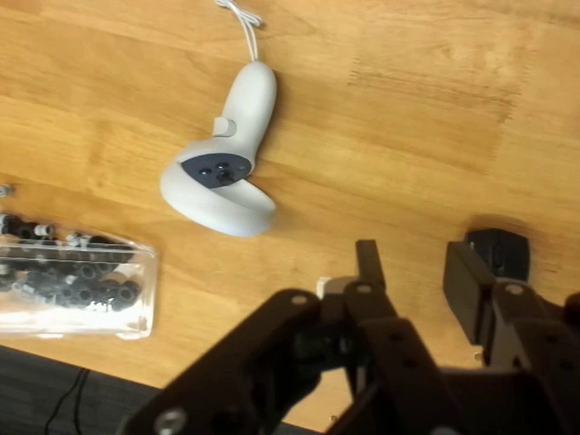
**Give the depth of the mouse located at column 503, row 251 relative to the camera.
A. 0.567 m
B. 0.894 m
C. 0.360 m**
C.

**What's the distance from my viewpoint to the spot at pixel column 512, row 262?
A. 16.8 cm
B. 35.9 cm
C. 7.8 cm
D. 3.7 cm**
B.

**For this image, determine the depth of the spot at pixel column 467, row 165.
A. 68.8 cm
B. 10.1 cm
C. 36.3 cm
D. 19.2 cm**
C.

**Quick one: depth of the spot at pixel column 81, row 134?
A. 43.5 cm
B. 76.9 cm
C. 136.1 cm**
A.

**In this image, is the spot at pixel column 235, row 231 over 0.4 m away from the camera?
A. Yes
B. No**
B.

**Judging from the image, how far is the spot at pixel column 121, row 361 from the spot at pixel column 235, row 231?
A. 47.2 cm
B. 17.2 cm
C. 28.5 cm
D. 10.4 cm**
C.

